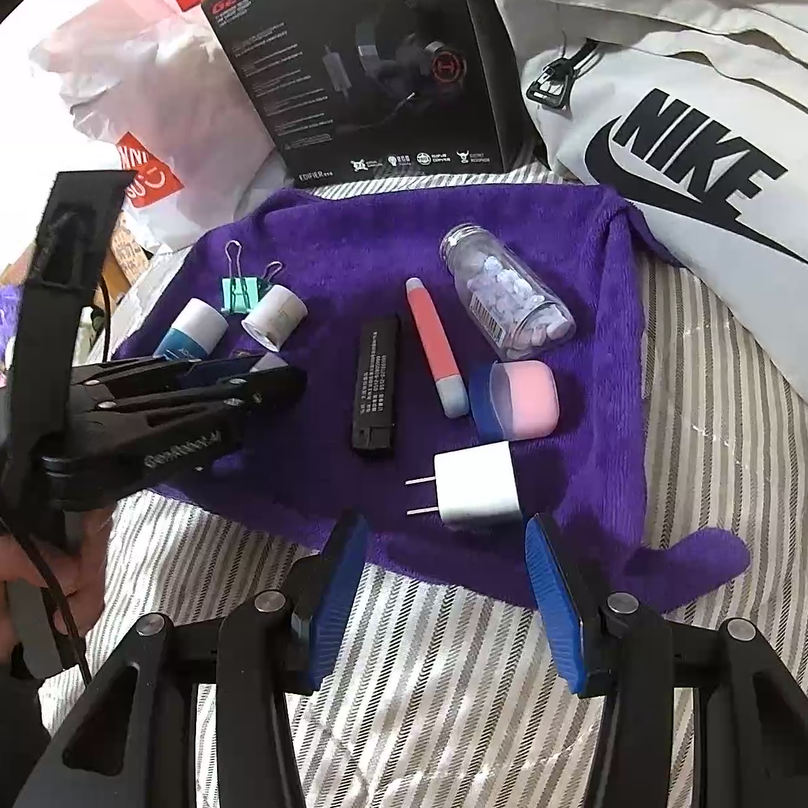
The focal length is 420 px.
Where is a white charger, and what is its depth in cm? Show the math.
Position in the image: (473, 480)
Opposite edges: (453, 451), (467, 529)
Size in pixels = √((467 - 453)² + (529 - 451)²) = 79 px
True size ≈ 2.9 cm
Distance from the camera = focal length · true size / size in pixels = 420 · 2.9 / 79 = 15.4 cm
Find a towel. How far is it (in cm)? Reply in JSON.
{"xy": [350, 255], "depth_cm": 26.3}
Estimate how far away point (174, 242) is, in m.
0.36
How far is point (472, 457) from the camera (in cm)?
14.9
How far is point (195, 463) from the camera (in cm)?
12.5
